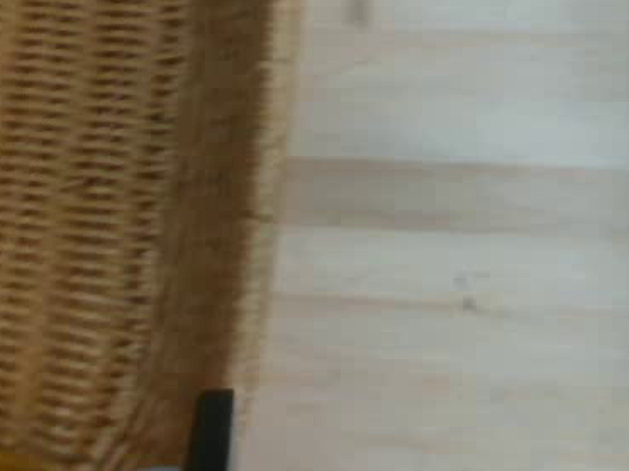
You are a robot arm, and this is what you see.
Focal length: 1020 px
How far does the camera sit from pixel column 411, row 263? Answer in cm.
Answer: ~33.9 centimetres
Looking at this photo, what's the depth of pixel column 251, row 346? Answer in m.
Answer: ~0.268 metres
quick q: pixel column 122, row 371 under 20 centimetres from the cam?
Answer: No
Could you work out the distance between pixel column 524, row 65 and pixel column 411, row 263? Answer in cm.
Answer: ~7.8 centimetres
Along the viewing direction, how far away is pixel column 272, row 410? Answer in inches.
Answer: ~13.1 inches
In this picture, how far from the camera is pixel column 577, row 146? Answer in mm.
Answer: ~342 millimetres
